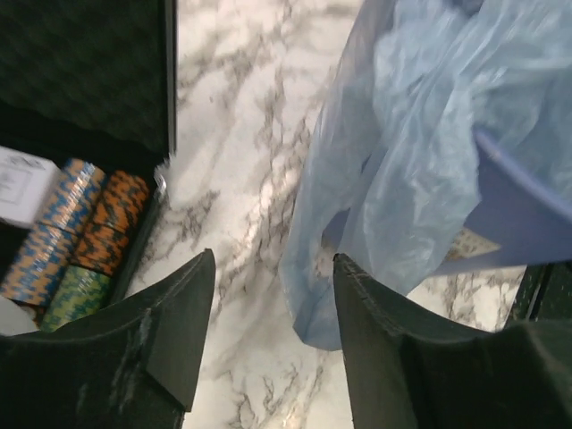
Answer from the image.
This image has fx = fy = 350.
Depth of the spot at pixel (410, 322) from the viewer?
7.9 cm
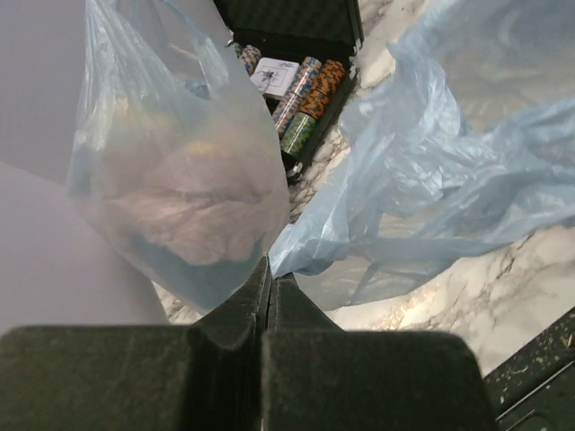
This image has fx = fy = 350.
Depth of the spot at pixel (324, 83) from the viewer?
54.2 cm
